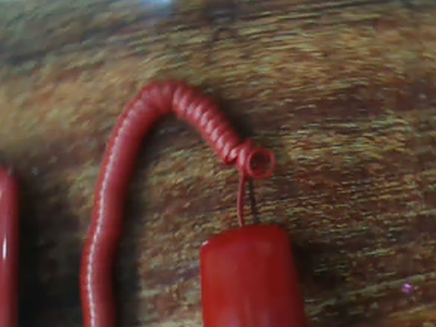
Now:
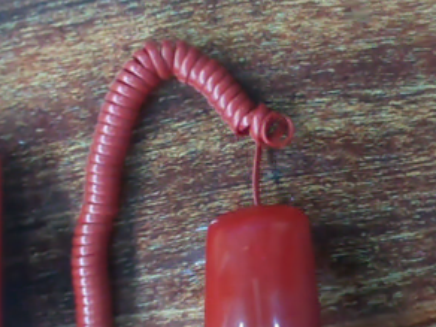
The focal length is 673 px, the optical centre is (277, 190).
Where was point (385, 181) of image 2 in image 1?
[361, 203]
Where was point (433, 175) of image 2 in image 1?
[403, 198]
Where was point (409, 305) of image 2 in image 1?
[385, 315]
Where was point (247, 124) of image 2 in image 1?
[234, 156]
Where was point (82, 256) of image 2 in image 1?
[90, 274]
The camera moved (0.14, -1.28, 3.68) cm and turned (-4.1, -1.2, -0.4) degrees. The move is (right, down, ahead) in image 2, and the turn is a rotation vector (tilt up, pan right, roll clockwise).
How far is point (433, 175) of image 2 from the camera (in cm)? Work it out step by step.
In image 1: (403, 198)
Lens distortion: small
Corrected for the turn = (403, 198) rotated by (4.1, 1.2, 0.4) degrees = (418, 151)
Disparity in y = 151 - 175 = -24 px
Pixels from centre = 151 - 190 = -39 px
Depth = (focal length · move down - pixels from centre · move ahead) / disparity = (673 · (-1.28) - (-39) · 3.68) / (-24) = (-861.44 - (-143.52)) / (-24) = -717.92 / (-24) = 29.9 cm
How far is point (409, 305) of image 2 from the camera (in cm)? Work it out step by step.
In image 1: (385, 315)
Lens distortion: small
Corrected for the turn = (385, 315) rotated by (4.1, 1.2, 0.4) degrees = (398, 267)
Disparity in y = 267 - 305 = -38 px
Pixels from centre = 267 - 190 = 77 px
Depth = (focal length · move down - pixels from centre · move ahead) / disparity = (673 · (-1.28) - 77 · 3.68) / (-38) = (-861.44 - 283.36) / (-38) = -1144.8 / (-38) = 30.1 cm
